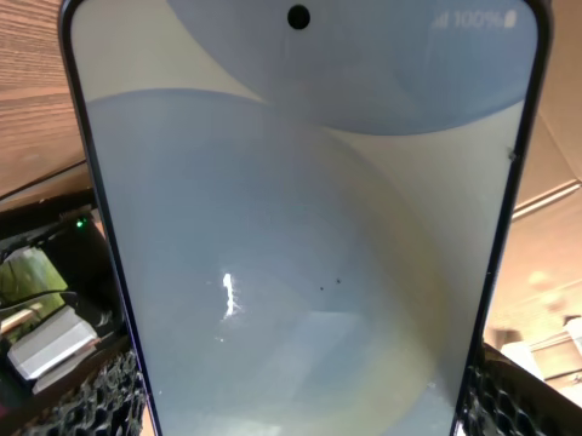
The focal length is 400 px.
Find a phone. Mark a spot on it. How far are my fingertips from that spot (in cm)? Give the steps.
Where the fingertips would meet: pixel (307, 357), depth: about 9.5 cm
Phone: pixel (306, 128), depth: about 6.6 cm
Forward = object depth - fingertip depth = 6.6 - 9.5 = -2.9 cm
Right of the fingertips: about 0.0 cm
Down from the fingertips: about -4.9 cm
Total distance = sqrt(forward^2 + right^2 + down^2) = sqrt((-2.9)^2 + 0.0^2 + (-4.9)^2) = 5.7 cm
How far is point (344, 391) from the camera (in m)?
0.09
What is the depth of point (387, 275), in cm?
7.6
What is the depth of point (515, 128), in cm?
6.5
